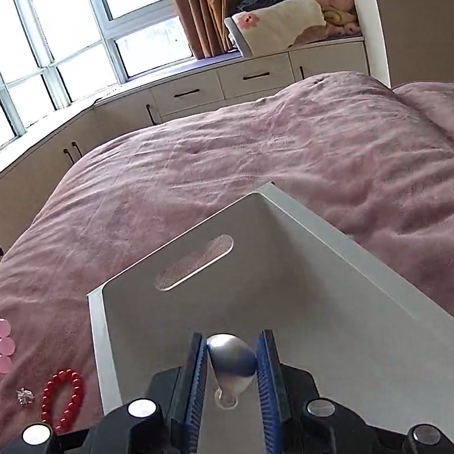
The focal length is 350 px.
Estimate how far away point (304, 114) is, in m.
0.579
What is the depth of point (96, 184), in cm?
67.0
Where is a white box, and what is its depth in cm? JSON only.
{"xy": [347, 330], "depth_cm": 25.8}
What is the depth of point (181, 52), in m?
2.021
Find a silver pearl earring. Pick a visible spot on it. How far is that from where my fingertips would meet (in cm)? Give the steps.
Where the fingertips would meet: pixel (235, 348), depth: about 12.9 cm
Silver pearl earring: pixel (231, 364), depth: about 11.4 cm
Ahead = object depth - fingertip depth = 11.4 - 12.9 = -1.5 cm
Right of the fingertips: about -0.2 cm
Down from the fingertips: about 0.1 cm
Total distance = sqrt(ahead^2 + right^2 + down^2) = sqrt((-1.5)^2 + (-0.2)^2 + 0.1^2) = 1.5 cm
